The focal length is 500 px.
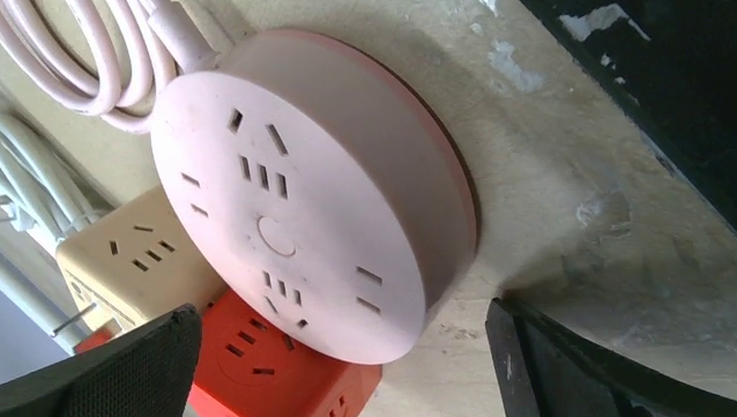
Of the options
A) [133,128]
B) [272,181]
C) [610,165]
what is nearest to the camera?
[610,165]

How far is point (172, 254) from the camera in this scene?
190 mm

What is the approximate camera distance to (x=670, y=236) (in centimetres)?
10.5

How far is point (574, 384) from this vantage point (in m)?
0.09

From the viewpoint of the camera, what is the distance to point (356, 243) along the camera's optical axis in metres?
0.12

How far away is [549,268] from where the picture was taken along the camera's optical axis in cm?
13.0

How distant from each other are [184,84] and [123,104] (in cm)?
8.9

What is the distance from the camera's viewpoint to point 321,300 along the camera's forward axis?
148mm

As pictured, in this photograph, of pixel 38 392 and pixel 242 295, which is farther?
pixel 242 295

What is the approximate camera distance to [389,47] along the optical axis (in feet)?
0.39

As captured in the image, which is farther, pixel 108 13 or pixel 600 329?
pixel 108 13

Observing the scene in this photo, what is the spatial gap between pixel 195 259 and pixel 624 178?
151 millimetres

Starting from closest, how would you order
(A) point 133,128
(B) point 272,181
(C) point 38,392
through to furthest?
(C) point 38,392 → (B) point 272,181 → (A) point 133,128

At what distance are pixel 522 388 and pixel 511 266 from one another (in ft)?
0.11

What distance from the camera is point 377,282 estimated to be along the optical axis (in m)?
0.13

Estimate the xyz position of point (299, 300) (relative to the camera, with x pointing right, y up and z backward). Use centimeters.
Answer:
(-2.2, -2.9, -15.8)

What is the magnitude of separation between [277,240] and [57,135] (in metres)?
0.20

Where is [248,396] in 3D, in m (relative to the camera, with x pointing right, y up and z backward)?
(-0.040, -0.063, -0.165)

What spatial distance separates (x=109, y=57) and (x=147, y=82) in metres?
0.01

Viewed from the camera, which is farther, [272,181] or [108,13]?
[108,13]

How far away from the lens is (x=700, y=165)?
0.09 meters

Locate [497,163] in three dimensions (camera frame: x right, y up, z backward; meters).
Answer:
(0.031, 0.011, -0.121)

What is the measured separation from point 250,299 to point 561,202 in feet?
0.37
